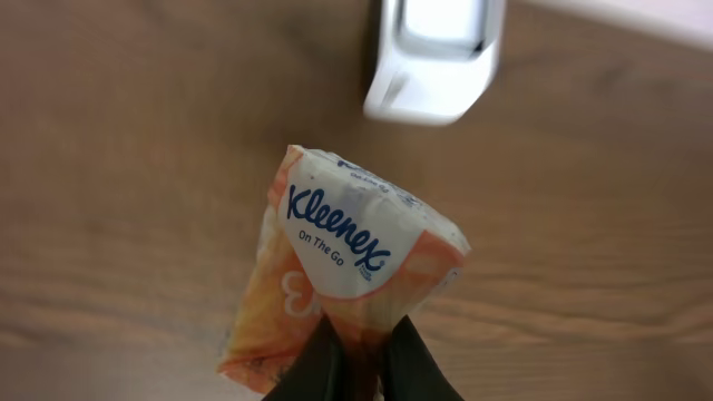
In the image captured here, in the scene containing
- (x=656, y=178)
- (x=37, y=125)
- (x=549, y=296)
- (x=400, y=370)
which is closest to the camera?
(x=400, y=370)

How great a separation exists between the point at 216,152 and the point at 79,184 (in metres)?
0.085

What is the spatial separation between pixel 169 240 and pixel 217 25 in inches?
6.25

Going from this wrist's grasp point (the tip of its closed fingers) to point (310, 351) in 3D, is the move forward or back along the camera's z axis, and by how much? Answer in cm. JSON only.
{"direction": "back", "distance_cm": 2.5}

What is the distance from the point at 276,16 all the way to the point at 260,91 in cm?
6.4

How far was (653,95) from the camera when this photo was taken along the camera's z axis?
36.8cm

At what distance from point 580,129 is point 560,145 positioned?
3.0cm

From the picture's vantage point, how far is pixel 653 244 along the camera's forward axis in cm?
33.8

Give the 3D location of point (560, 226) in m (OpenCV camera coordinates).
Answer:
(0.176, 0.022, 0.314)

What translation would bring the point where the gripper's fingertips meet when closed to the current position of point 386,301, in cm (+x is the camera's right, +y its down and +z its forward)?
(0.7, -1.2, -1.6)

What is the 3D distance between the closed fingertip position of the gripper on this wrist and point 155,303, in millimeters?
186

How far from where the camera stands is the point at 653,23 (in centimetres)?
38.3

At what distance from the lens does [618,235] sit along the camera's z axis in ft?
1.080

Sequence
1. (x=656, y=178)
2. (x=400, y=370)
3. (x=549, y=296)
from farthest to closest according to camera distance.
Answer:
1. (x=656, y=178)
2. (x=549, y=296)
3. (x=400, y=370)

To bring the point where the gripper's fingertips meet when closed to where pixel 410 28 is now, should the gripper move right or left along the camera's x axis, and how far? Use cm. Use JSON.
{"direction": "right", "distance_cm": 3.3}

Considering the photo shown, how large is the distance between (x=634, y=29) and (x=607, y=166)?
0.161 meters

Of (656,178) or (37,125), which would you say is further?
(656,178)

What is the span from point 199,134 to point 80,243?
0.326 ft

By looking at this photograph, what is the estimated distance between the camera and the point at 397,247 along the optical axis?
81 millimetres

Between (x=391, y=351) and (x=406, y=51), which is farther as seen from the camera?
(x=406, y=51)

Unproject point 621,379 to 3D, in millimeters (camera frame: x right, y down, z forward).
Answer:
(224, 152, 305)

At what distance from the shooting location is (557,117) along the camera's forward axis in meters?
0.331

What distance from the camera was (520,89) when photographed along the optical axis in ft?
1.068

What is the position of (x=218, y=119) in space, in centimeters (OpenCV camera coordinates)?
(-9.9, -5.8, 25.4)

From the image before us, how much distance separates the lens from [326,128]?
0.897 feet

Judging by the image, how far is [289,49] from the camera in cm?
27.5

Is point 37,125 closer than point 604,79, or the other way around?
point 37,125
